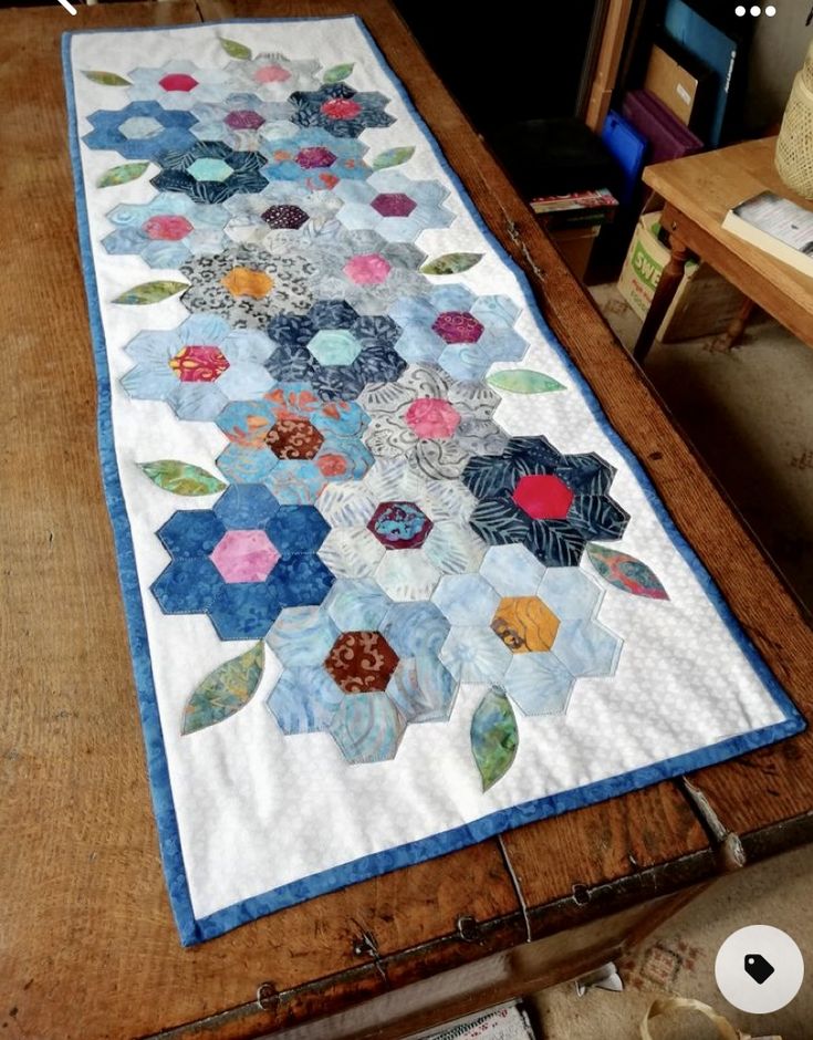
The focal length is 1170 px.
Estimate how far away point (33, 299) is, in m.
1.53
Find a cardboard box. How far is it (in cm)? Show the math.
Location: (690, 297)
Edges: (628, 249), (725, 329)
Span in the image = sqrt((725 - 628)^2 + (329 - 249)^2) = 126 px
True span ≈ 26.4 cm
Distance from the camera = focal length * true span / span in the image = 1170 * 26.4 / 126 = 245.1 cm
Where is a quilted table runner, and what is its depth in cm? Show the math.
Location: (356, 489)
Edges: (177, 31), (496, 828)
Span in the image = sqrt((496 - 177)^2 + (828 - 31)^2) = 858 px
True span ≈ 97.8 cm
Distance from the camera = focal length * true span / span in the image = 1170 * 97.8 / 858 = 133.4 cm
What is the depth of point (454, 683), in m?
1.20
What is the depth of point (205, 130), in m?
1.81
